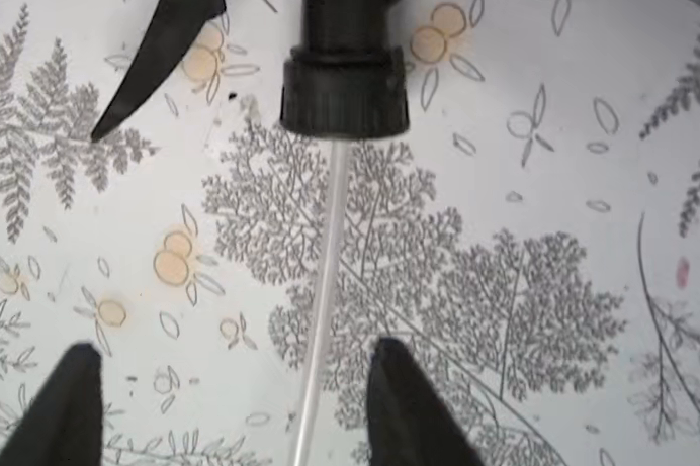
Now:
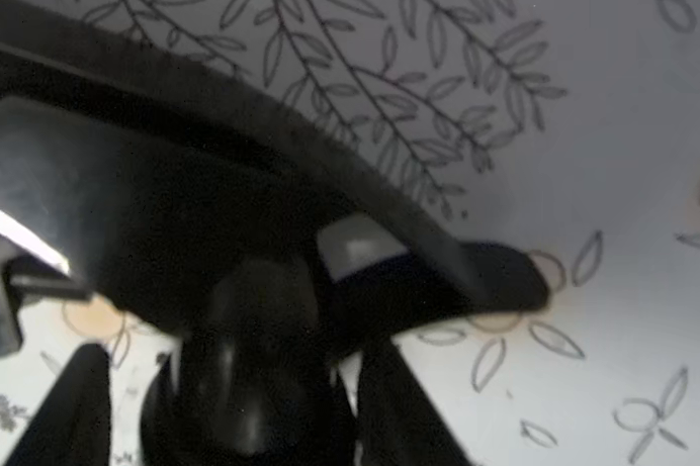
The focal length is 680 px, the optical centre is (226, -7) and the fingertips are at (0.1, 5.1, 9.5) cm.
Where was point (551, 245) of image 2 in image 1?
out of view
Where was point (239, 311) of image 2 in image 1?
out of view
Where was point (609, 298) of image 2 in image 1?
[492, 35]
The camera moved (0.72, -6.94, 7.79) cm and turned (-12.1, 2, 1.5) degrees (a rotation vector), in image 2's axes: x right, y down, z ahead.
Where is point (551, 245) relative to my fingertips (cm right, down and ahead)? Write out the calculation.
Match in image 1: out of view, so can't triangulate
Estimated depth ≈ 9.4 cm
Right of the camera ≈ 4.5 cm
Down from the camera ≈ 3.3 cm
From the fingertips = (right, down, depth) − fingertips = (4.5, 3.3, 9.4) − (0.1, 5.1, 9.5) = (4.4, -1.8, -0.1) cm
Between the fingers? maybe
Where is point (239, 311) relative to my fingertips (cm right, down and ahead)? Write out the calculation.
Match in image 1: out of view, so can't triangulate
Estimated depth ≈ 7.8 cm
Right of the camera ≈ 0.2 cm
Down from the camera ≈ 3.4 cm
From the fingertips = (right, down, depth) − fingertips = (0.2, 3.4, 7.8) − (0.1, 5.1, 9.5) = (0.1, -1.7, -1.7) cm
Between the fingers? no
